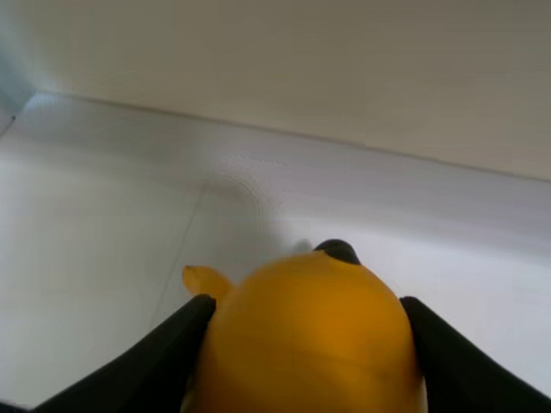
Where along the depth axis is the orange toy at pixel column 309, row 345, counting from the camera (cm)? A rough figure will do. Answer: roughly 7 cm
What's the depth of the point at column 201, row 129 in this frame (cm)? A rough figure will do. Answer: roughly 26 cm
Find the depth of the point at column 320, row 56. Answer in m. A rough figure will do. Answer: roughly 0.20 m
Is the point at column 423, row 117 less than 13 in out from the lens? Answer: yes
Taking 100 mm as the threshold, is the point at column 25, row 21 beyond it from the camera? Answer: yes
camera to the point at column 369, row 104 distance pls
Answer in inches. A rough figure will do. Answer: roughly 8 in
